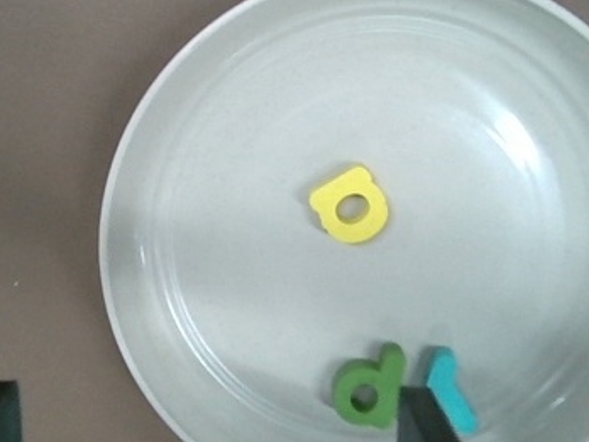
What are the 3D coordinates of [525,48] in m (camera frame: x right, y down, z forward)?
(0.077, -0.058, 0.219)

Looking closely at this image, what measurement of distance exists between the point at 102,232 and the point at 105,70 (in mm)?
61

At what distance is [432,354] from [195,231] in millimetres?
102

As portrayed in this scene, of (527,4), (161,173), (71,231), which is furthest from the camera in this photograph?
(71,231)

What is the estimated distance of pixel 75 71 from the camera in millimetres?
236

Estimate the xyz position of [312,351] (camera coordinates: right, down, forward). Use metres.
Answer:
(0.006, 0.050, 0.257)

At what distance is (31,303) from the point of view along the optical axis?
0.260 meters

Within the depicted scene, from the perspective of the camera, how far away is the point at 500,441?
0.257 meters

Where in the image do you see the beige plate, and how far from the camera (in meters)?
(219, 144), 0.233 meters

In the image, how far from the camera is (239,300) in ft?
0.825

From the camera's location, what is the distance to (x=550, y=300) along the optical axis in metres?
0.250

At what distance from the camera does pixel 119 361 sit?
0.266 meters

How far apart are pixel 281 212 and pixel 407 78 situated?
66mm

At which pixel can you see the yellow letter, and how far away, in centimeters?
(352,204), 24.2 centimeters

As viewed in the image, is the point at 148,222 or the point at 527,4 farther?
the point at 148,222

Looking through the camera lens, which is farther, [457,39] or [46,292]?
[46,292]

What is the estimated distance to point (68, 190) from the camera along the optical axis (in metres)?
0.248

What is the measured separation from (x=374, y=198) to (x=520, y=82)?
0.064m

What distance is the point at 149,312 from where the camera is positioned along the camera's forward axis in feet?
0.799
